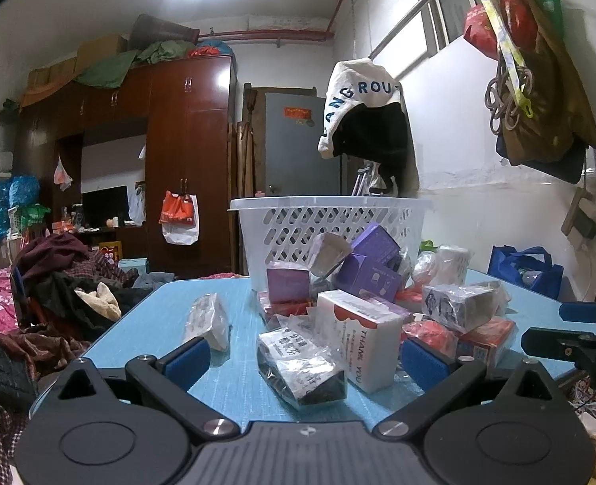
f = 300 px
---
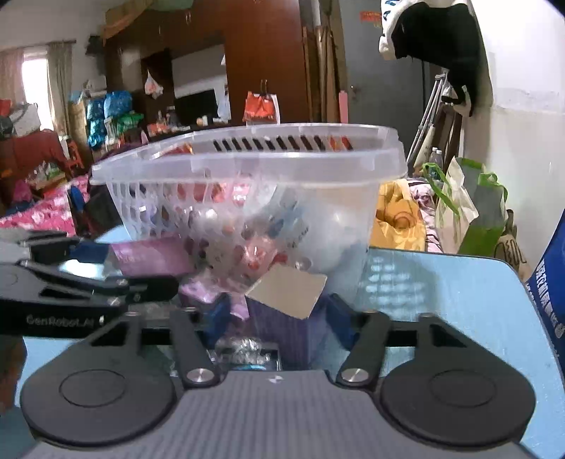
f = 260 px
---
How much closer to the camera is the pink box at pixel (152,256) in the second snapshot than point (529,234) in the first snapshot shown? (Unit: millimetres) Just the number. 520
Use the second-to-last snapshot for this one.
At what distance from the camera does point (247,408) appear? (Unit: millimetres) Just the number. 158
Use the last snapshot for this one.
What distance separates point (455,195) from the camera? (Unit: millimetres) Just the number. 585
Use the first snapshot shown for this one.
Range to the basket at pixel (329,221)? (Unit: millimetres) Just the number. 376
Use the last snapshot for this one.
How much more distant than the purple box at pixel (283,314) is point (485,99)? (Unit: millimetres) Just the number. 644
